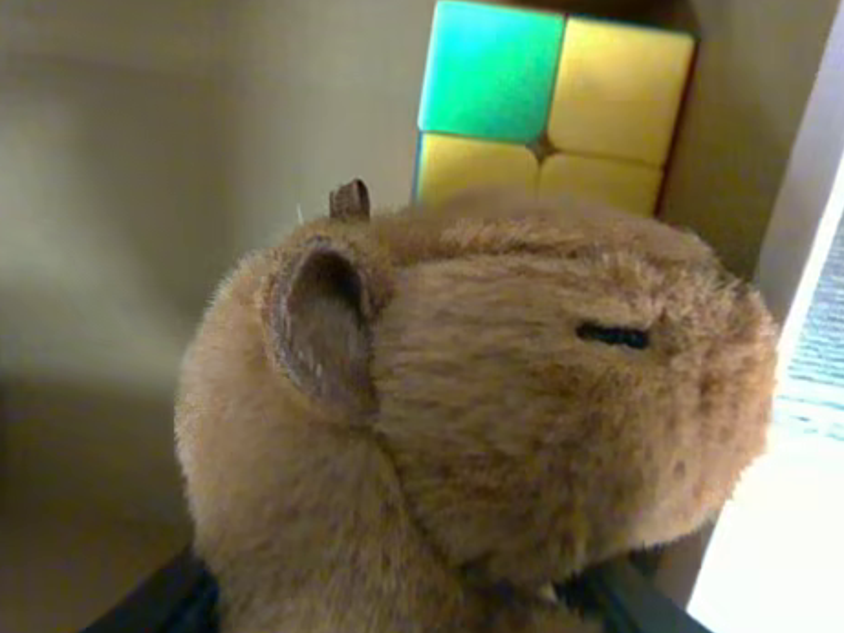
which way from the coloured cube located at (557, 103) are the jaws in the image, right or left? -> left
Up or down: where is the plush located at (500, 405) in the image relative to the coloured cube located at (557, 103)? -> down
Compared with the plush located at (500, 405), is the gripper farther left? -> Yes
do the fingertips overshoot the coloured cube located at (557, 103) when the gripper goes 9 cm forward? -> Yes
Tell me whether the coloured cube located at (557, 103) has to head closer to the camera or farther from the camera to reach the plush located at (500, 405). -> closer
